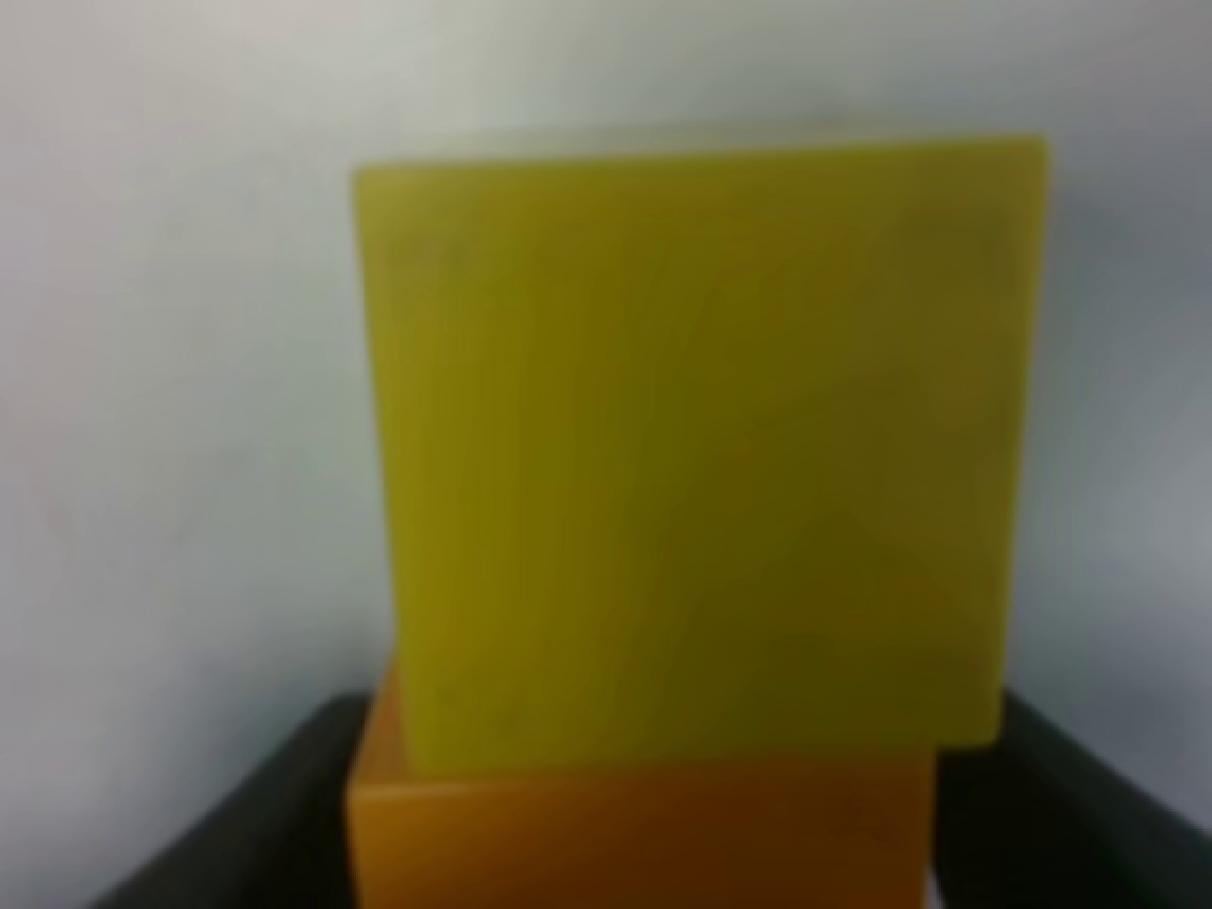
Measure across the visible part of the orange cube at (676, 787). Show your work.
True size: about 4.6 cm
Edges: (347, 787), (932, 787)
Size in pixels = 932 - 347 = 585 px
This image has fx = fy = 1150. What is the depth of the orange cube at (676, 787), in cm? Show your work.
Depth = focal length * true size / size in pixels = 1150 * 4.6 / 585 = 9.0 cm
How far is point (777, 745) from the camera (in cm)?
8.9
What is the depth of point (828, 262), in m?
0.08
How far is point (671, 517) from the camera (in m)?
0.08
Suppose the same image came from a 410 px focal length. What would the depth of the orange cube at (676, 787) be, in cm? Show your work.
Depth = focal length * true size / size in pixels = 410 * 4.6 / 585 = 3.2 cm
